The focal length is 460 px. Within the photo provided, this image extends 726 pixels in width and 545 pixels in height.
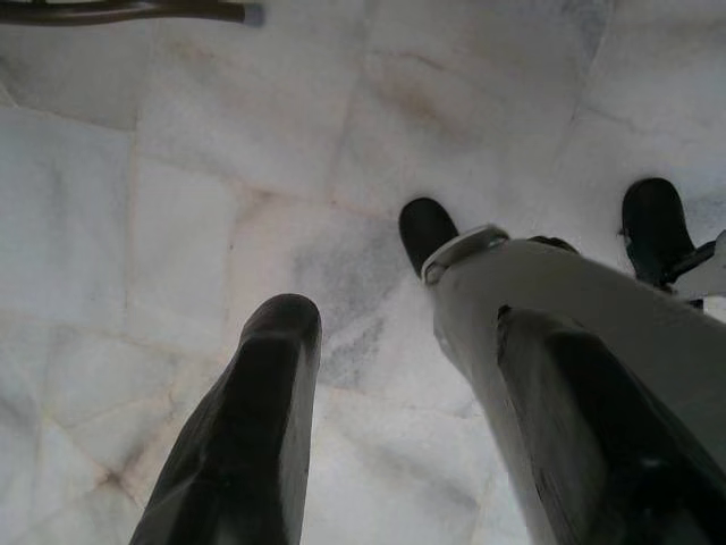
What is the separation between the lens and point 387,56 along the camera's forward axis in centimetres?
59.9

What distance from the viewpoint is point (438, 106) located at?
60.3 centimetres

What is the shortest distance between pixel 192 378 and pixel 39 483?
317 mm

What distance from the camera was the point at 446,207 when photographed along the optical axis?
2.036 ft

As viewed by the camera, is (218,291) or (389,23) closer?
(389,23)

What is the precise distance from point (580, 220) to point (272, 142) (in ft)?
1.38

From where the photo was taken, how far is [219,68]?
0.61 metres

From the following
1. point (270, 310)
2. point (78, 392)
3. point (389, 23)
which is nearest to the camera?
point (270, 310)

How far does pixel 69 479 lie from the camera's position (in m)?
0.73

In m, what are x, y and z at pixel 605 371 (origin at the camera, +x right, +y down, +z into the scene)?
(0.036, 0.015, 0.072)

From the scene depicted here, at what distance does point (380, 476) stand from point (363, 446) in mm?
52

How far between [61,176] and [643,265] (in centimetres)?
79.2

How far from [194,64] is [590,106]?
519mm

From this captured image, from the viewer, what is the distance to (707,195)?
23.69 inches

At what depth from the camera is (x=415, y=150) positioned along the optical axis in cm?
61.3

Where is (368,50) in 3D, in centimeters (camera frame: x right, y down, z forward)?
(-0.1, -28.4, 60.0)

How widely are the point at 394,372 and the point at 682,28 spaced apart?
0.57 meters

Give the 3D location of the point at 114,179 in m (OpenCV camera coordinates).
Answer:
(-0.356, -0.127, 0.647)

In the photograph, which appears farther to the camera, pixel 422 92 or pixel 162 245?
pixel 162 245

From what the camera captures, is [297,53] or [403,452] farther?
[403,452]

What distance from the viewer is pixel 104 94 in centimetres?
63.2

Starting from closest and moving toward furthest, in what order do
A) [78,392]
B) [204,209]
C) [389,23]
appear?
1. [389,23]
2. [204,209]
3. [78,392]

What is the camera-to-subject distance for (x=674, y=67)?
1.910ft
